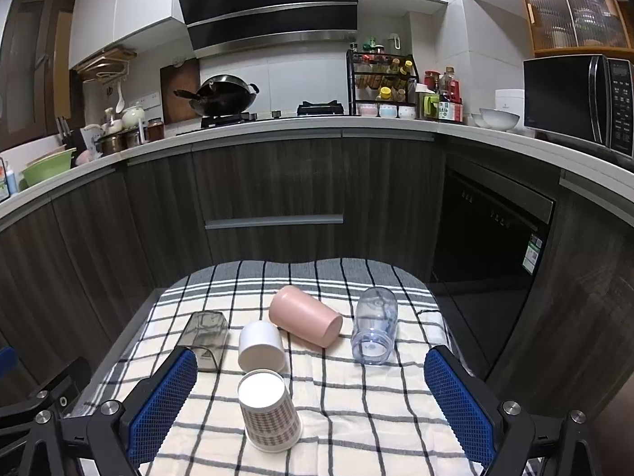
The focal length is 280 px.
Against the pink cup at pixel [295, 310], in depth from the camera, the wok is farther.
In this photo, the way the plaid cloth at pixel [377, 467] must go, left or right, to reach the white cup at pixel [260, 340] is left.
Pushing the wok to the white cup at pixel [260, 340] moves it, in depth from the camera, closer
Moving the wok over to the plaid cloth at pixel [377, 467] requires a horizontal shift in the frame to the right.
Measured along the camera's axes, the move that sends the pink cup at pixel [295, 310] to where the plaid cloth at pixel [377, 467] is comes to 10.2 cm to the right, 16.5 cm down and 17.9 cm back.
